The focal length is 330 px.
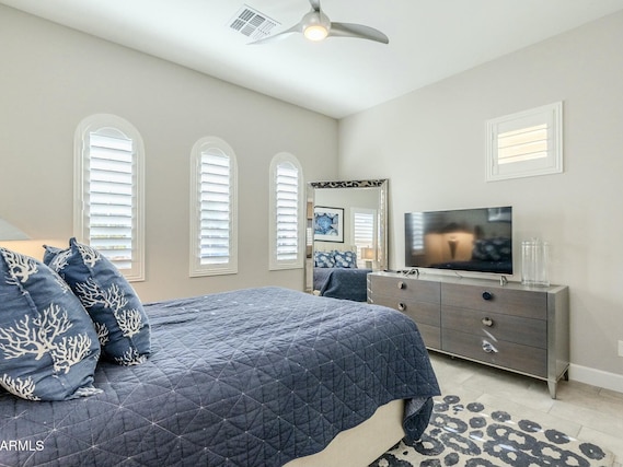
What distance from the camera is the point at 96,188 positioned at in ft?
9.67

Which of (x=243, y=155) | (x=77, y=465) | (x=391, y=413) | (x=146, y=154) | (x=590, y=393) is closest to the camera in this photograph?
(x=77, y=465)

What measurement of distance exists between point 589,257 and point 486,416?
1612 millimetres

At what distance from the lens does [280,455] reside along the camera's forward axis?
1.20 meters

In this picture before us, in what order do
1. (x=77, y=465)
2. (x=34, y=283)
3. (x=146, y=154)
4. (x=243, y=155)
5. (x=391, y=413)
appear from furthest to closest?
(x=243, y=155), (x=146, y=154), (x=391, y=413), (x=34, y=283), (x=77, y=465)

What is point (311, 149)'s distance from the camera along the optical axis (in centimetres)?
470

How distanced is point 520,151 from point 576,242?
0.95 meters

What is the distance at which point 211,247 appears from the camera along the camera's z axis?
12.0 ft

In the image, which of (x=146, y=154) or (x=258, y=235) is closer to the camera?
(x=146, y=154)

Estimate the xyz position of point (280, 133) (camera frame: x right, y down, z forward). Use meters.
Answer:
(-0.40, -1.30, 4.34)

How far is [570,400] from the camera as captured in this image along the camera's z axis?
2.45 meters

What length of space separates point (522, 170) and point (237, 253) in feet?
10.1

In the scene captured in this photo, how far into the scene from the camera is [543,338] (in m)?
2.52

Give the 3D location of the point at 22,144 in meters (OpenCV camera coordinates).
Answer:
(-2.27, -0.70, 2.63)

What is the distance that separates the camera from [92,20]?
9.00ft

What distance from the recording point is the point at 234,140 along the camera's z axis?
153 inches

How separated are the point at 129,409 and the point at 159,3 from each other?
9.29 feet

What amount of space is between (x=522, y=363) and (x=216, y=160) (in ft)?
11.5

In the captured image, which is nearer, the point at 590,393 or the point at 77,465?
the point at 77,465

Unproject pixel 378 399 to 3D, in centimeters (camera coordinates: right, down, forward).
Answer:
(33, 82, 162)

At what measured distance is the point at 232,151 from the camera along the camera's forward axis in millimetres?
3845

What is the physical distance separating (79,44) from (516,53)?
397 centimetres

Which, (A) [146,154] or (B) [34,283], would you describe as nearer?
(B) [34,283]
